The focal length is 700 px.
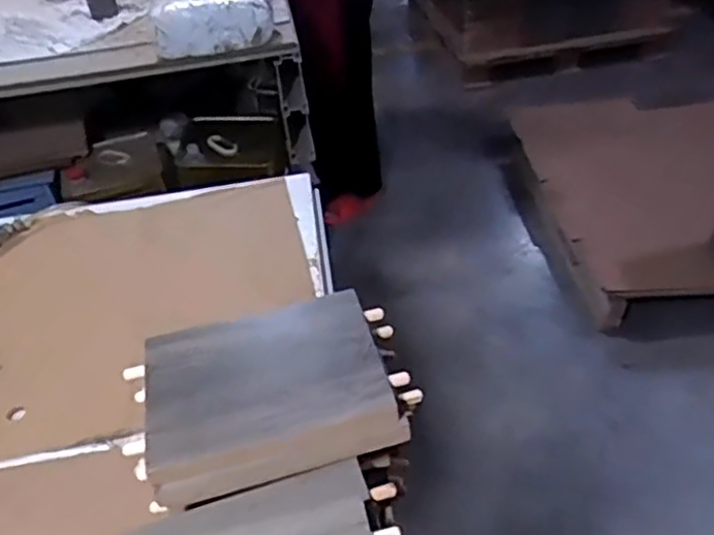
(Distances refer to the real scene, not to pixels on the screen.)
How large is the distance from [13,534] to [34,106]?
1.80 meters

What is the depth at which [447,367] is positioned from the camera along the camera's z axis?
2065mm

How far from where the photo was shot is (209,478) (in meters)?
0.42

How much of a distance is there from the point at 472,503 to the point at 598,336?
0.63 metres

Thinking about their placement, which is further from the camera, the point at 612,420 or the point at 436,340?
the point at 436,340

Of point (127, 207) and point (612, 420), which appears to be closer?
point (127, 207)

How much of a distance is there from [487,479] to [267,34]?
1.21m

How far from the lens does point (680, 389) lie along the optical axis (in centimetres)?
188.4

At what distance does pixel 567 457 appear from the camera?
5.884 ft

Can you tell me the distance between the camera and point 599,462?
1.76m

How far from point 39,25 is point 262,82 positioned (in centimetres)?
55.0

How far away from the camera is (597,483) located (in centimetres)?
172.5

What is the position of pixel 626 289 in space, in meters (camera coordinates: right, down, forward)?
(0.775, 0.064, 1.986)

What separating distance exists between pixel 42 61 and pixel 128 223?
801mm

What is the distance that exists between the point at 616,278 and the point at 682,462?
0.53 m

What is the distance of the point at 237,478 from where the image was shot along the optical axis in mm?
423

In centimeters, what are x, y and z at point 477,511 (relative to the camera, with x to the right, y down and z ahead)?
(30.2, 60.8, 174.2)

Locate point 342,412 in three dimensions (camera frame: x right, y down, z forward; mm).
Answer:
(-9, 89, 432)

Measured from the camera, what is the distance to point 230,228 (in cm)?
104.6

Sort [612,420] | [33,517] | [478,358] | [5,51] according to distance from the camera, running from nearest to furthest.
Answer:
1. [33,517]
2. [5,51]
3. [612,420]
4. [478,358]

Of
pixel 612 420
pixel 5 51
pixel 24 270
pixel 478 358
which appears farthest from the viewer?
pixel 478 358

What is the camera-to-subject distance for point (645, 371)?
6.315ft

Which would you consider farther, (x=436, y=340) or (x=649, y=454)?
(x=436, y=340)
